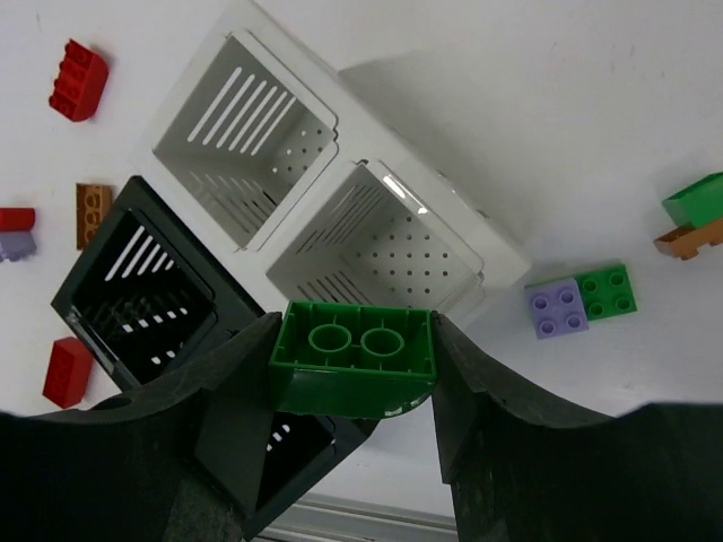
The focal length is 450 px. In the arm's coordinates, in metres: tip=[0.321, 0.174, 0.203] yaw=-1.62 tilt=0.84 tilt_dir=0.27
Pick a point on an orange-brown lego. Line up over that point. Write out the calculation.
Orange-brown lego: at (94, 198)
Going straight down, the gripper lands at: (354, 324)
Error right in the image ≈ -0.318 m
Error up in the image ≈ 0.059 m
Image right, in the arm's axes = (cos(yaw), sin(yaw)) = (cos(-1.62), sin(-1.62)) = (-0.049, -0.999)
Image up, in the arm's axes = (-sin(yaw), cos(yaw)) = (0.999, -0.049)
Move = error right · image right + error up · image up = -0.318 · (-0.049, -0.999) + 0.059 · (0.999, -0.049) = (0.075, 0.315) m
Target = tip + move = (0.321, 0.174) + (0.075, 0.315) = (0.396, 0.489) m
Distance to move = √(0.075² + 0.315²) = 0.324 m
Already lined up (within 0.02 m)? 0.324 ≥ 0.02, so no
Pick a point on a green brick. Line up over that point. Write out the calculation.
Green brick: at (345, 360)
Going straight down, the gripper lands at: (354, 324)
Error right in the image ≈ 0.005 m, ignoring height (the point only appears left of the landing spot because of the viewpoint)
Error up in the image ≈ -0.006 m
Image right, in the arm's axes = (cos(yaw), sin(yaw)) = (cos(-1.62), sin(-1.62)) = (-0.049, -0.999)
Image up, in the arm's axes = (-sin(yaw), cos(yaw)) = (0.999, -0.049)
Move = error right · image right + error up · image up = 0.005 · (-0.049, -0.999) + (-0.006) · (0.999, -0.049) = (-0.006, -0.005) m
Target = tip + move = (0.321, 0.174) + (-0.006, -0.005) = (0.315, 0.169) m
Distance to move = √((-0.006)² + (-0.005)²) = 0.008 m
Already lined up (within 0.02 m)? 0.008 < 0.02, so yes
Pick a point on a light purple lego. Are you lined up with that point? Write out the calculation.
Light purple lego: at (556, 307)
Going straight down, the gripper lands at: (354, 324)
Error right in the image ≈ 0.072 m
Error up in the image ≈ -0.016 m, ignoring height (the point only appears above the landing spot because of the viewpoint)
Image right, in the arm's axes = (cos(yaw), sin(yaw)) = (cos(-1.62), sin(-1.62)) = (-0.049, -0.999)
Image up, in the arm's axes = (-sin(yaw), cos(yaw)) = (0.999, -0.049)
Move = error right · image right + error up · image up = 0.072 · (-0.049, -0.999) + (-0.016) · (0.999, -0.049) = (-0.020, -0.071) m
Target = tip + move = (0.321, 0.174) + (-0.020, -0.071) = (0.301, 0.103) m
Distance to move = √((-0.020)² + (-0.071)²) = 0.074 m
Lined up (within 0.02 m)? 0.074 ≥ 0.02, so no
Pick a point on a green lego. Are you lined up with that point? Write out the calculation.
Green lego: at (696, 206)
Going straight down, the gripper lands at: (354, 324)
Error right in the image ≈ 0.142 m
Error up in the image ≈ 0.045 m
Image right, in the arm's axes = (cos(yaw), sin(yaw)) = (cos(-1.62), sin(-1.62)) = (-0.049, -0.999)
Image up, in the arm's axes = (-sin(yaw), cos(yaw)) = (0.999, -0.049)
Move = error right · image right + error up · image up = 0.142 · (-0.049, -0.999) + 0.045 · (0.999, -0.049) = (0.038, -0.144) m
Target = tip + move = (0.321, 0.174) + (0.038, -0.144) = (0.359, 0.030) m
Distance to move = √(0.038² + (-0.144)²) = 0.149 m
Lined up (within 0.02 m)? 0.149 ≥ 0.02, so no
